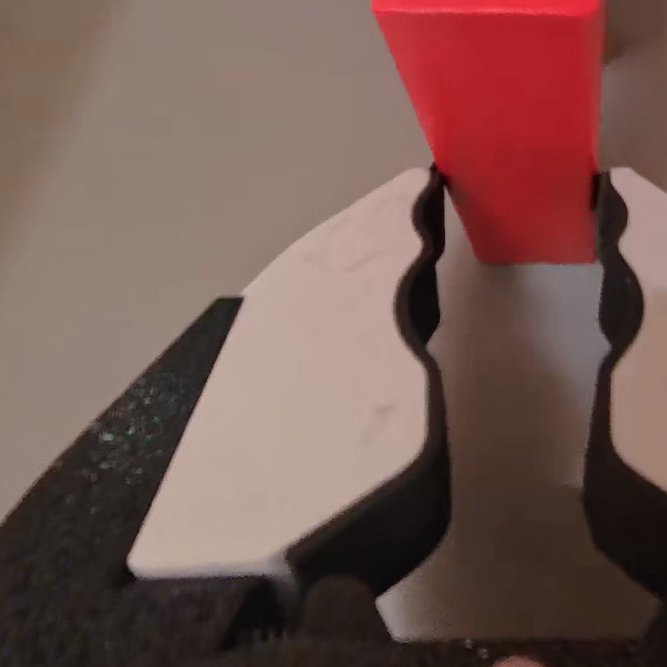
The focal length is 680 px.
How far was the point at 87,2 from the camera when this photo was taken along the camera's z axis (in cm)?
23.3

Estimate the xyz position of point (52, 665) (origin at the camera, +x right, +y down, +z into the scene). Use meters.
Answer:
(-0.020, 0.025, 0.067)

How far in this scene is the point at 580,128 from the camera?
9.8 cm

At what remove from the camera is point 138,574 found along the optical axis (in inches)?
2.83

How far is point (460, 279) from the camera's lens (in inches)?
6.53

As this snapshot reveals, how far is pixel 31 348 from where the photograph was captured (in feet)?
0.664

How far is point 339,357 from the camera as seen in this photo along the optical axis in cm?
8.7

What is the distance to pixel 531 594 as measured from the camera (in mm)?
143

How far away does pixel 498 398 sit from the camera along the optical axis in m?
0.156

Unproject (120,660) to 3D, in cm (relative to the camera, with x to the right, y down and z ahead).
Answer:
(-1.5, 2.5, 6.6)

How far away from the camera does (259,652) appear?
60 mm
